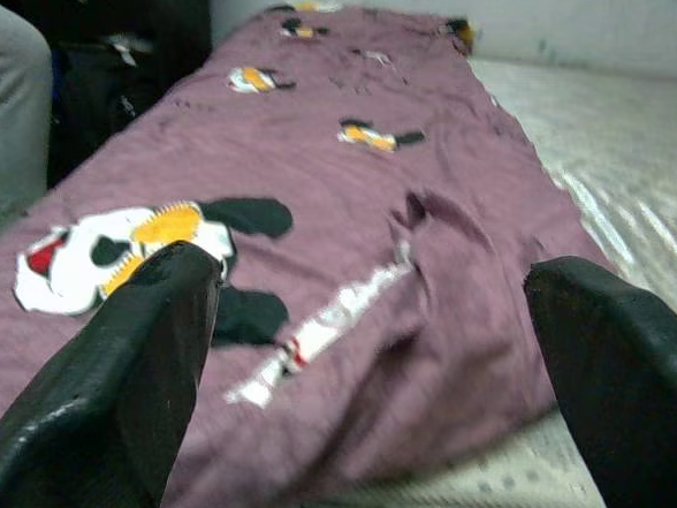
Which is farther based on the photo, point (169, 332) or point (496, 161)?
point (496, 161)

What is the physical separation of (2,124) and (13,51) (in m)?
0.136

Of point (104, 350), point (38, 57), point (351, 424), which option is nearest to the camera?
point (104, 350)

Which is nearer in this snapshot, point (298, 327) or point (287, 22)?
point (298, 327)

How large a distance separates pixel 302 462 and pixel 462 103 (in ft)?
2.699

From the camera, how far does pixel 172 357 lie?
0.074 meters

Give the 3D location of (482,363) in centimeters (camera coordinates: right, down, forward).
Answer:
(8.8, 6.6, 28.7)

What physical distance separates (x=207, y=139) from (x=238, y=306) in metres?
0.379

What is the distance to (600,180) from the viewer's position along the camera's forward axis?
28.30 inches

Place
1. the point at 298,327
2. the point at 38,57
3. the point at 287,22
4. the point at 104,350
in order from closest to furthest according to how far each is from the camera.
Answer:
the point at 104,350, the point at 298,327, the point at 38,57, the point at 287,22

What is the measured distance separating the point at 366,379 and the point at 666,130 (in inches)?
40.17

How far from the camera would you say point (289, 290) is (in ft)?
1.280

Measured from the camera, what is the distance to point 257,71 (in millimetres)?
949

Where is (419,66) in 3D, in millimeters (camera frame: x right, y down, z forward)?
(189, -439, 1092)

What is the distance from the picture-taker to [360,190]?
56.3 centimetres

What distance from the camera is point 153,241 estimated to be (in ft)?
1.435

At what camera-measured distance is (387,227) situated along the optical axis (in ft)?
1.632

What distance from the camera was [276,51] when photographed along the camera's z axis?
3.523ft

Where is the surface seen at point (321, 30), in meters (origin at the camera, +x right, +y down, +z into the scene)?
(-0.044, -0.585, 1.221)

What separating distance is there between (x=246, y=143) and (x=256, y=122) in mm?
91

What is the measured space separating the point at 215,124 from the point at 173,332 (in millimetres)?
699

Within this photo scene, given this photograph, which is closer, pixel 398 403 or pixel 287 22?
pixel 398 403

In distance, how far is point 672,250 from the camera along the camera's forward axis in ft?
1.853
